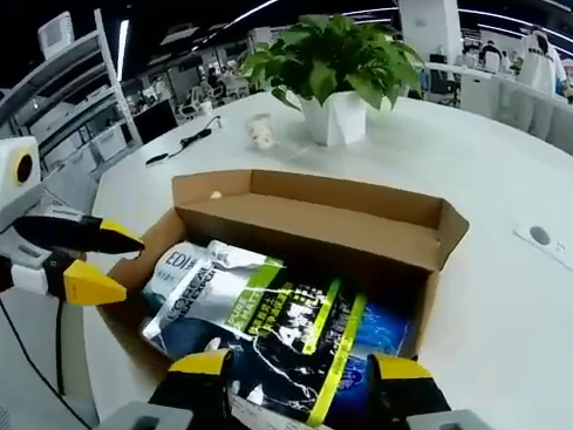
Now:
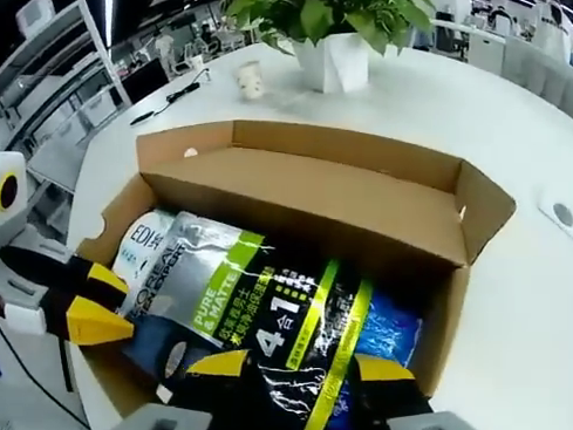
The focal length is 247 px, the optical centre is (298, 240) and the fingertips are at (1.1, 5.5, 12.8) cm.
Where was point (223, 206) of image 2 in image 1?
[246, 237]
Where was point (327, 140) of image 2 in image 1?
[330, 188]
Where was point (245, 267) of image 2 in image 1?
[269, 283]
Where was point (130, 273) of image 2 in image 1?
[167, 288]
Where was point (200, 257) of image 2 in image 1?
[232, 274]
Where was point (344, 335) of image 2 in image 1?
[346, 329]
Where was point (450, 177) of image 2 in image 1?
[433, 214]
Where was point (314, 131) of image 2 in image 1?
[319, 181]
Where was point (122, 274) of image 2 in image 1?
[159, 289]
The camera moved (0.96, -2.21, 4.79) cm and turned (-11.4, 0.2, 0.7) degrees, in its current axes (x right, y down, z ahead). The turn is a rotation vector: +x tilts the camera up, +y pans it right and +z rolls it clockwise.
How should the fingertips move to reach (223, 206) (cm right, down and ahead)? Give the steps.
In image 1: (246, 237)
Lens distortion: too large to triangulate
Depth: about 17.4 cm
Right of the camera: about -5.5 cm
Down from the camera: about -2.5 cm
Offset = (right, down, depth) - fingertips = (-5.5, -2.5, 17.4) - (1.1, 5.5, 12.8) = (-6.6, -8.0, 4.6) cm
If I closed now, would that point be between the fingertips? no
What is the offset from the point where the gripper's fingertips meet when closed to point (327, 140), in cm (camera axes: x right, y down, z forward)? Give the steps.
In image 1: (330, 188)
Lens distortion: small
Without the rotation = (330, 188) rotated by (11.4, -0.2, -0.7) degrees = (330, 133)
Parallax in y = 133 - 140 = -7 px, too small to triangulate
Depth: about 25.9 cm
Right of the camera: about 3.2 cm
Down from the camera: about -11.2 cm
Offset = (right, down, depth) - fingertips = (3.2, -11.2, 25.9) - (1.1, 5.5, 12.8) = (2.1, -16.7, 13.1) cm
If I closed now, would that point be between the fingertips? no
